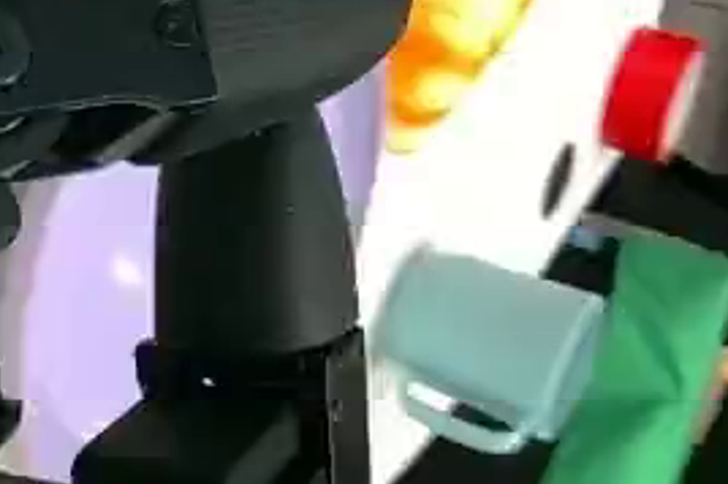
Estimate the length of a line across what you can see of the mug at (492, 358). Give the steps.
Actual size ≈ 11.0 cm
Endpoints: (379, 325), (585, 386)
Size in the image = sqrt((585 - 379)^2 + (386 - 325)^2) = 215 px
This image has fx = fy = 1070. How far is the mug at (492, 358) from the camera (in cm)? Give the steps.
Depth = focal length * actual size / size in the image = 1070 * 11.0 / 215 = 54.7 cm
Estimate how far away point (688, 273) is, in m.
1.195
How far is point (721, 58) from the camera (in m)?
2.004
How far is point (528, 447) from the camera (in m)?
1.056
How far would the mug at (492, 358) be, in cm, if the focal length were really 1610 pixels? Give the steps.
Depth = focal length * actual size / size in the image = 1610 * 11.0 / 215 = 82.4 cm
